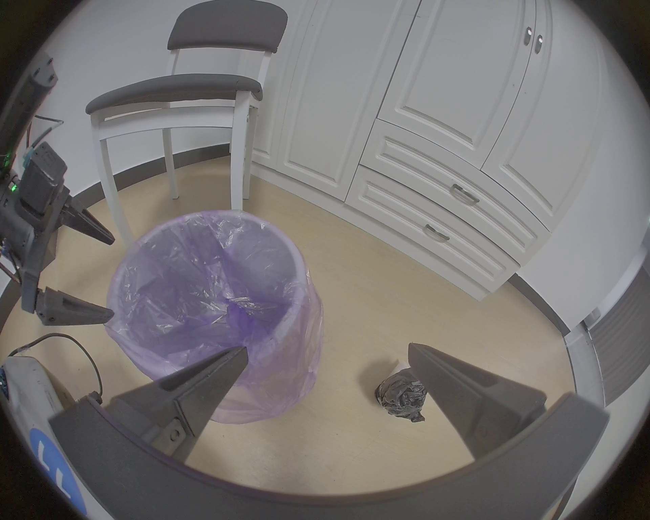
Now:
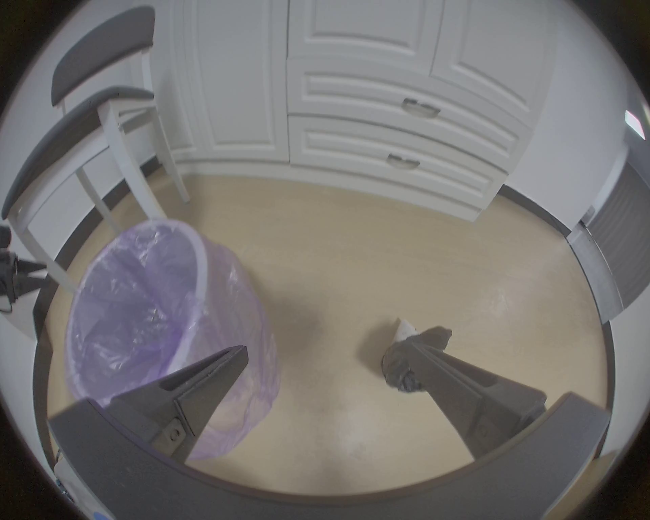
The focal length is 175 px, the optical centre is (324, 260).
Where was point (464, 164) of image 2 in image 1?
[486, 250]
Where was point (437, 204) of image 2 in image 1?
[453, 277]
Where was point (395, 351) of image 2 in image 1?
[396, 376]
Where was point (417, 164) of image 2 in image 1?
[447, 239]
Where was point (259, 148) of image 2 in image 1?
[323, 181]
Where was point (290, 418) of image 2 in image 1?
[284, 414]
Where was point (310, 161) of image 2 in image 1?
[361, 208]
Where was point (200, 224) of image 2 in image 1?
hidden
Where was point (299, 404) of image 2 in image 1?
[296, 404]
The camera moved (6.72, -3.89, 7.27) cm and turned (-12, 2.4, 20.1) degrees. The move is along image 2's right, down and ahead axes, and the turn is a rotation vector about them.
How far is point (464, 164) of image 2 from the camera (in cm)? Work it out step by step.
Match in image 1: (486, 250)
Lens distortion: too large to triangulate
Estimated depth ≈ 44.4 cm
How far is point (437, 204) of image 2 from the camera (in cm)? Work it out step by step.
Match in image 1: (453, 277)
Lens distortion: too large to triangulate
Estimated depth ≈ 60.5 cm
